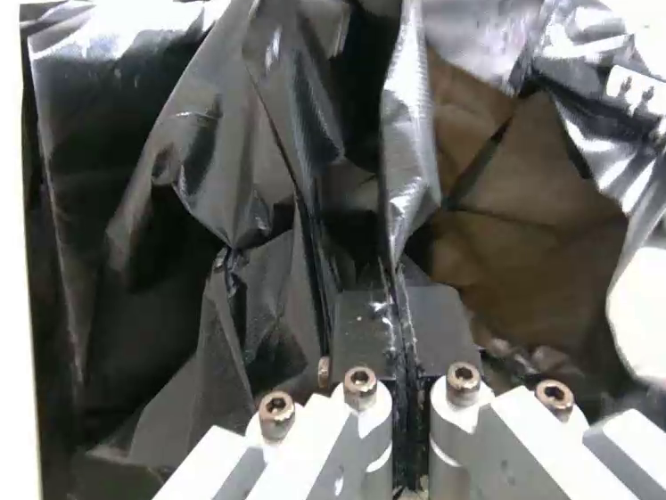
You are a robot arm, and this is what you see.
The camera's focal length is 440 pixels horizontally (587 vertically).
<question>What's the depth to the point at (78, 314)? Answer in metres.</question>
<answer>0.296 m</answer>
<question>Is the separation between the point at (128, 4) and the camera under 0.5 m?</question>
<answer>yes</answer>
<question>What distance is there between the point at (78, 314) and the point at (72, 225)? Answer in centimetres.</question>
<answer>4.5 cm</answer>
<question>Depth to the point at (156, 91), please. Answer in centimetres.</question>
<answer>28.9 cm</answer>
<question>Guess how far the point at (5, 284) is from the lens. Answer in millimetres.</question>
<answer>293 mm</answer>
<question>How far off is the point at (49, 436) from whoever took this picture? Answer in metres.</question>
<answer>0.318 m</answer>
